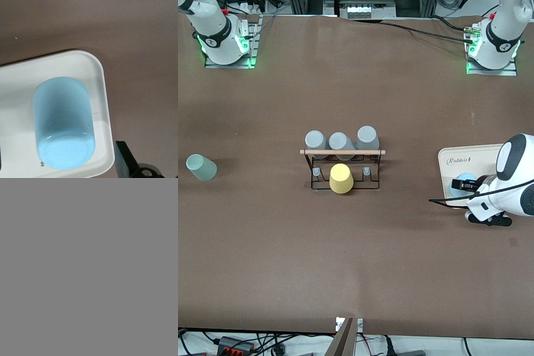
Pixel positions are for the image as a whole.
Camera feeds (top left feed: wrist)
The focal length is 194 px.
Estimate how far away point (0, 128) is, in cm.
26.3
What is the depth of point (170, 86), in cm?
27.1
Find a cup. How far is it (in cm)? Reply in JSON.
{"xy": [62, 122], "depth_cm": 17.8}
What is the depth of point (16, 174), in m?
0.304
